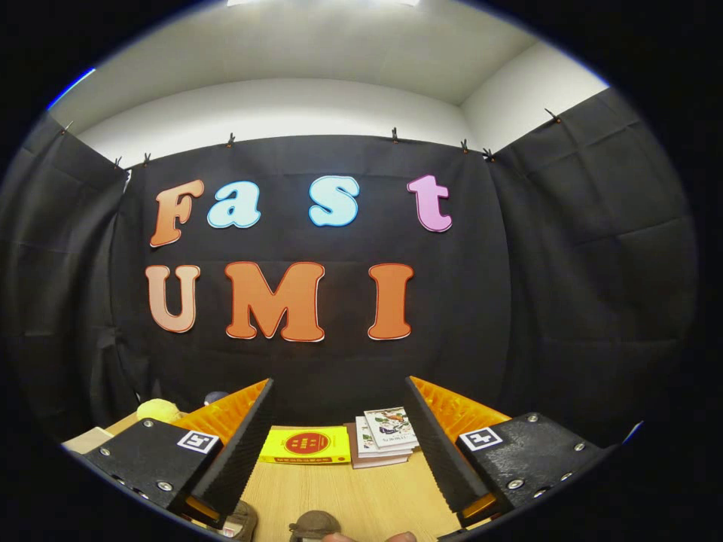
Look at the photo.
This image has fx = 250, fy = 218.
Input: Tell me: the point at 285,333 or the yellow box at 306,446, which is nearer the camera?
A) the point at 285,333
B) the yellow box at 306,446
Output: B) the yellow box at 306,446
Input: Find how much deeper the point at 405,132 is than the point at 417,284 in this image.
A) 75.9 centimeters
B) 50.8 centimeters
Output: B) 50.8 centimeters
Input: Which is the closer of the two, the point at 389,154 or the point at 223,211?
A) the point at 389,154
B) the point at 223,211
Output: B) the point at 223,211
Input: what's the real distance the point at 417,284 to the yellow box at 306,446
A) 387.4 centimeters
B) 37.5 centimeters
C) 81.7 centimeters
D) 177.9 centimeters
Output: C) 81.7 centimeters
Input: What is the depth value of the point at 276,150?
A) 249.0 centimeters
B) 70.9 centimeters
C) 163.8 centimeters
D) 107.8 centimeters
Output: D) 107.8 centimeters
Input: Say the depth of the point at 209,217.
A) 324.2 centimeters
B) 97.3 centimeters
C) 177.6 centimeters
D) 53.3 centimeters
Output: B) 97.3 centimeters
